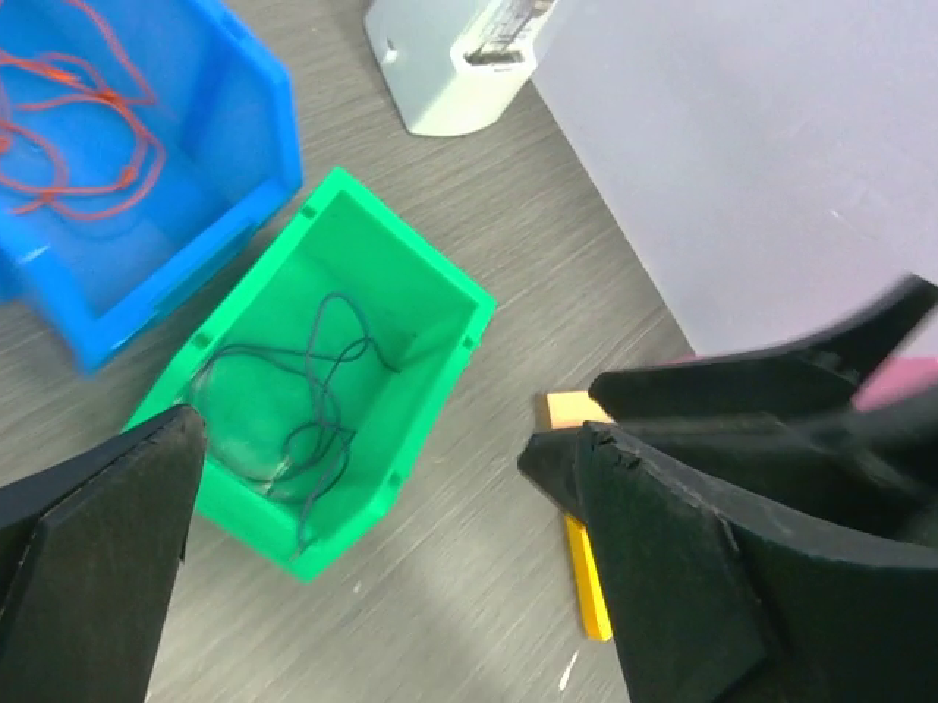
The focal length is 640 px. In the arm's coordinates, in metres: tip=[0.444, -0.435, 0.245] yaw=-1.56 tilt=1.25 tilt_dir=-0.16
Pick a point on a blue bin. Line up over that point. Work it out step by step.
Blue bin: pixel (104, 274)
Spot straight below the gripper: (216, 502)
Error right in the image ≈ -0.065 m
Error up in the image ≈ 0.122 m
Image right, in the arm's axes = (cos(yaw), sin(yaw)) = (cos(-1.56), sin(-1.56)) = (0.011, -1.000)
Image up, in the arm's axes = (-sin(yaw), cos(yaw)) = (1.000, 0.011)
Move = error right × image right + error up × image up = -0.065 × (0.011, -1.000) + 0.122 × (1.000, 0.011) = (0.121, 0.066) m
Goal = tip + move = (0.444, -0.435) + (0.121, 0.066) = (0.565, -0.369) m
Length of the move = √(0.121² + 0.066²) = 0.138 m
Lined up to begin with (within 0.02 m)? 0.138 ≥ 0.02, so no
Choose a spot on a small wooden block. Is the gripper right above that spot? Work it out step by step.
Small wooden block: pixel (562, 410)
Spot straight below the gripper: (216, 502)
Error right in the image ≈ 0.245 m
Error up in the image ≈ 0.080 m
Image right, in the arm's axes = (cos(yaw), sin(yaw)) = (cos(-1.56), sin(-1.56)) = (0.011, -1.000)
Image up, in the arm's axes = (-sin(yaw), cos(yaw)) = (1.000, 0.011)
Move = error right × image right + error up × image up = 0.245 × (0.011, -1.000) + 0.080 × (1.000, 0.011) = (0.083, -0.244) m
Goal = tip + move = (0.444, -0.435) + (0.083, -0.244) = (0.527, -0.679) m
Length of the move = √(0.083² + (-0.244)²) = 0.258 m
Lined up (within 0.02 m)? 0.258 ≥ 0.02, so no
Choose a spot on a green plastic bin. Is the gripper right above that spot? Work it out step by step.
Green plastic bin: pixel (346, 249)
Spot straight below the gripper: (216, 502)
Error right in the image ≈ 0.062 m
Error up in the image ≈ 0.150 m
Image right, in the arm's axes = (cos(yaw), sin(yaw)) = (cos(-1.56), sin(-1.56)) = (0.011, -1.000)
Image up, in the arm's axes = (-sin(yaw), cos(yaw)) = (1.000, 0.011)
Move = error right × image right + error up × image up = 0.062 × (0.011, -1.000) + 0.150 × (1.000, 0.011) = (0.151, -0.060) m
Goal = tip + move = (0.444, -0.435) + (0.151, -0.060) = (0.595, -0.495) m
Length of the move = √(0.151² + (-0.060)²) = 0.162 m
Lined up (within 0.02 m)? 0.162 ≥ 0.02, so no
